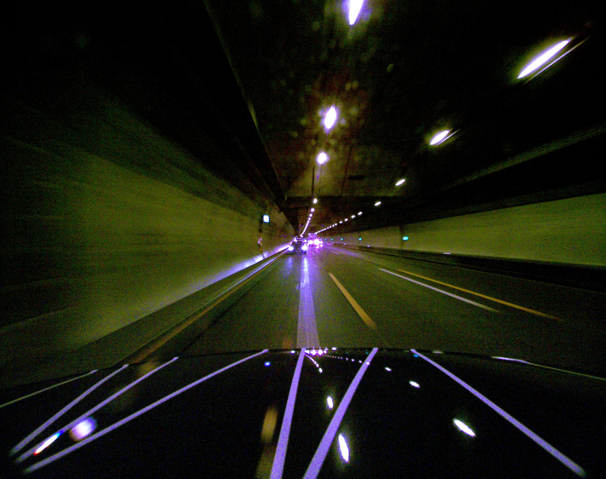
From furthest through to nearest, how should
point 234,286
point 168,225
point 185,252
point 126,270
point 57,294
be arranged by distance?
point 234,286 > point 185,252 > point 168,225 > point 126,270 > point 57,294

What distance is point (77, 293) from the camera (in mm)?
3289

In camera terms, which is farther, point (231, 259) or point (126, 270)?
point (231, 259)

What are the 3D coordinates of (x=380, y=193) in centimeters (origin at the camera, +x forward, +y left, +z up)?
(1828, -658, 416)

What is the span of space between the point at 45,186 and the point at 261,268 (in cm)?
970

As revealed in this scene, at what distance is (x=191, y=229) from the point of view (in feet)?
22.5

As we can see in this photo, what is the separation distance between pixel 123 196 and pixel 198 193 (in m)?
2.69

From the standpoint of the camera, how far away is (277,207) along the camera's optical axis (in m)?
20.2

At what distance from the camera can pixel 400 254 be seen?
1627 centimetres

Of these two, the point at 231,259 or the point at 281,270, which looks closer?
the point at 231,259

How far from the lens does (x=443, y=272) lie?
363 inches

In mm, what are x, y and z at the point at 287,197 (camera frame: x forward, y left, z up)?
(18465, 1450, 3866)

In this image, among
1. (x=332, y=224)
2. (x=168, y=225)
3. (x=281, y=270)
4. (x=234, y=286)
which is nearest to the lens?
(x=168, y=225)

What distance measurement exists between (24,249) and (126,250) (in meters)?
1.54

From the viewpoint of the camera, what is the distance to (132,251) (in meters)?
4.47

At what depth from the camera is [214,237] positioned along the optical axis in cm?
861

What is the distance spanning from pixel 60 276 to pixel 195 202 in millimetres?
4075

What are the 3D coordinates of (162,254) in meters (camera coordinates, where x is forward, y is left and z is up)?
(5.40, 3.59, -0.32)

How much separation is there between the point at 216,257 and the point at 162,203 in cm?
363

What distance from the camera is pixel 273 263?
51.3 ft

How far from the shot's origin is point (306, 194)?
18.2 m

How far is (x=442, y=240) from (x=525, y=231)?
7.07 m

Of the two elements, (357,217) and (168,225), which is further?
(357,217)
